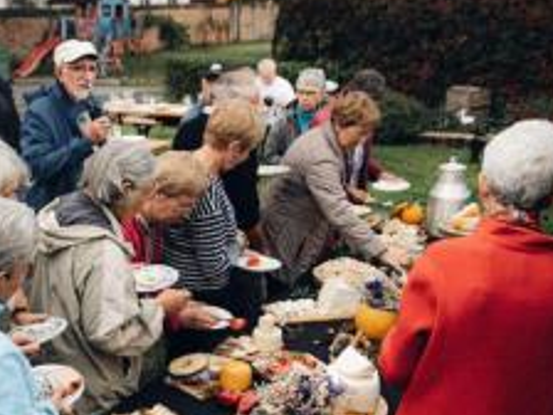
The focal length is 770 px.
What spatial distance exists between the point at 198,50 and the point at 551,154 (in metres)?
36.6

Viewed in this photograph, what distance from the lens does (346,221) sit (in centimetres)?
480

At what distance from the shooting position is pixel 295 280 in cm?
514

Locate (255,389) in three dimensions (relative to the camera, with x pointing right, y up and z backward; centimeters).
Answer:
(-9, -78, -332)

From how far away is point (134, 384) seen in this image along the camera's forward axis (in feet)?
10.3

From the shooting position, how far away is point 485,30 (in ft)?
55.0

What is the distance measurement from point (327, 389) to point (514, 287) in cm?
90

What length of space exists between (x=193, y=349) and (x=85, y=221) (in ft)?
3.55

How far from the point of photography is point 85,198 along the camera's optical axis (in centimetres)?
310

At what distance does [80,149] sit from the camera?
521 centimetres

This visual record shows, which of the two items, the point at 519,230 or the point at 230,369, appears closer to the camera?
the point at 519,230

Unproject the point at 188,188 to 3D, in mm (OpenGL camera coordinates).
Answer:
(-371, 76, -3248)

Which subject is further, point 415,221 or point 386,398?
point 415,221

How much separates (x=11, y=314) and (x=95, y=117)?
3.32 meters

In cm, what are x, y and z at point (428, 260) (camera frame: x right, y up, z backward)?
(44, -17, -249)

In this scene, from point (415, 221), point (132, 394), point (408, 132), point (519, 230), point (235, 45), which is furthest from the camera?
point (235, 45)

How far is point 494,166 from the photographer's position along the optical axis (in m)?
2.61

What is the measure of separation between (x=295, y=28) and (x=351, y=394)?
16.4m

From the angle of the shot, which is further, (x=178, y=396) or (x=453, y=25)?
(x=453, y=25)

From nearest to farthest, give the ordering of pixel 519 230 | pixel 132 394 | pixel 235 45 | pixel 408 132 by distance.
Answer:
pixel 519 230, pixel 132 394, pixel 408 132, pixel 235 45

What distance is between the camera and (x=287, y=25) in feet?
62.0

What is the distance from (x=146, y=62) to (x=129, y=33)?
118 inches
